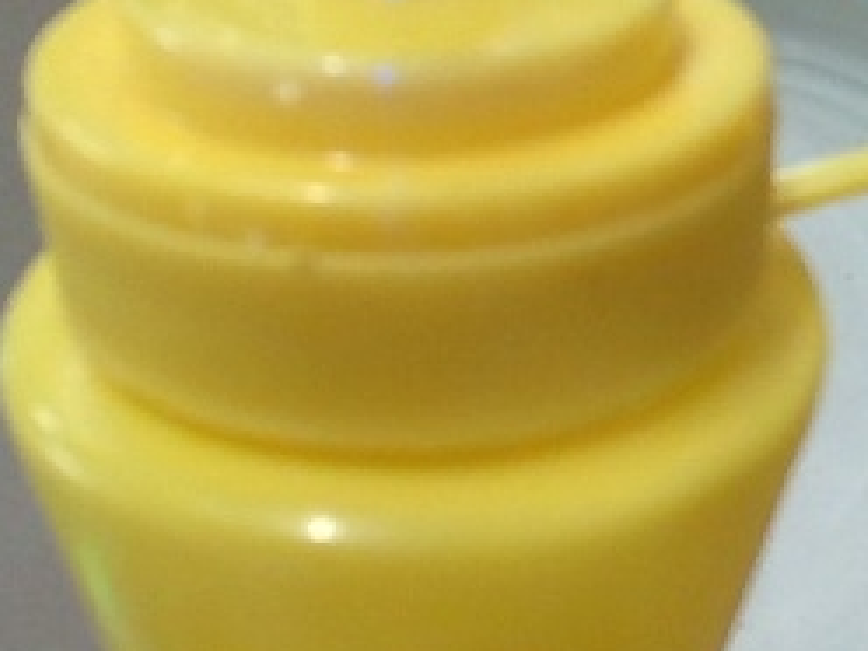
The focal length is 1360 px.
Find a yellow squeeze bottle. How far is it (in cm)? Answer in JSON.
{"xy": [414, 334], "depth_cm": 5.7}
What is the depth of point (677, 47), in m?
0.064
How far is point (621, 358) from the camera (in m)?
0.061
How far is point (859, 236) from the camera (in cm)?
30.9
